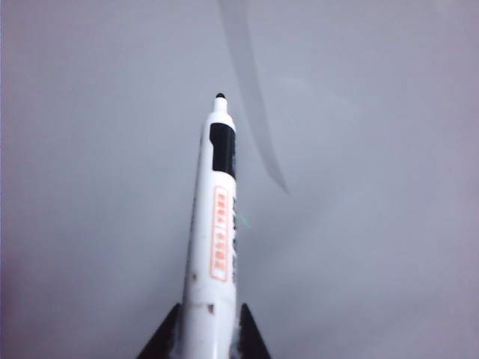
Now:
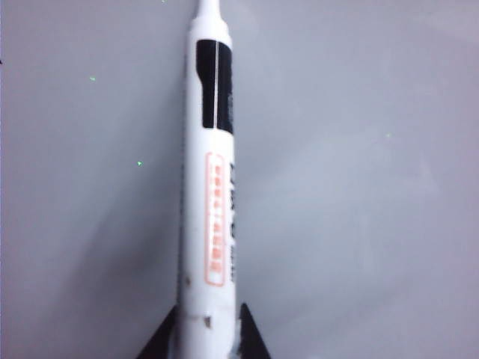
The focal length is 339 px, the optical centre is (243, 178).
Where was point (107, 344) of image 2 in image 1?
out of view
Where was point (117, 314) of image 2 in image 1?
out of view
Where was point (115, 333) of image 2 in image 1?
out of view
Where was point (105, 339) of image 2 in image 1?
out of view
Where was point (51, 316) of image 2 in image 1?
out of view
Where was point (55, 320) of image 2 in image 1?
out of view
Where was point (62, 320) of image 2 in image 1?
out of view
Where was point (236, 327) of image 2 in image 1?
on the gripper
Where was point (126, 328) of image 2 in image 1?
out of view
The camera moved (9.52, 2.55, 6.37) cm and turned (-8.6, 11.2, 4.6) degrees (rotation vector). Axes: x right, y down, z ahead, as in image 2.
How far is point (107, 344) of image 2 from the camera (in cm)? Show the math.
In image 1: out of view, so can't triangulate
Estimated depth ≈ 20.6 cm
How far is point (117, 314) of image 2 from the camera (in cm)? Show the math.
In image 1: out of view, so can't triangulate
Estimated depth ≈ 20.8 cm
